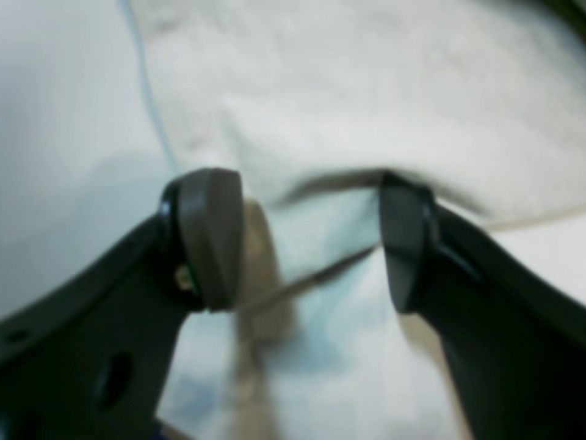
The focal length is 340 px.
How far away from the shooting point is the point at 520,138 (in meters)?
0.115

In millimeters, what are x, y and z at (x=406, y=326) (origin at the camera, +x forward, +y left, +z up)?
(119, -41, -39)

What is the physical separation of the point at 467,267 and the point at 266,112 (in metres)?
0.087

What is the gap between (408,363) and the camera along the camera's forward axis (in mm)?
119

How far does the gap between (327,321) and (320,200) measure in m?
0.044

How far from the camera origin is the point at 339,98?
0.399 feet

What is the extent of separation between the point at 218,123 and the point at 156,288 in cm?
6.8

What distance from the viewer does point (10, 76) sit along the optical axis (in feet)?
0.414

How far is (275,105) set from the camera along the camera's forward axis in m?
0.123

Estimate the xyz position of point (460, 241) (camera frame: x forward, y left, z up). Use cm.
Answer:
(7.3, -3.8, -0.5)

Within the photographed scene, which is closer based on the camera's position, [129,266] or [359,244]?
[129,266]

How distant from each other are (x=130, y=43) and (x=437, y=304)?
0.134 meters

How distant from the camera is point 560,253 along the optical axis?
0.114 m

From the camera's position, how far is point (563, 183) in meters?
0.112

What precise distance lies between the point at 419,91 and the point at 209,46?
78 millimetres

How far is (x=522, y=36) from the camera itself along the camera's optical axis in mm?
115

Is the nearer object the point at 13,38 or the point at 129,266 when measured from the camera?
the point at 129,266

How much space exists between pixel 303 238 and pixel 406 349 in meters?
0.055

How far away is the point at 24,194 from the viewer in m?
0.131

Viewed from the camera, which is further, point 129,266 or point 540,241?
point 540,241

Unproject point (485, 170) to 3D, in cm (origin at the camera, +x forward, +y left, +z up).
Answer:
(11.5, -6.9, 1.7)
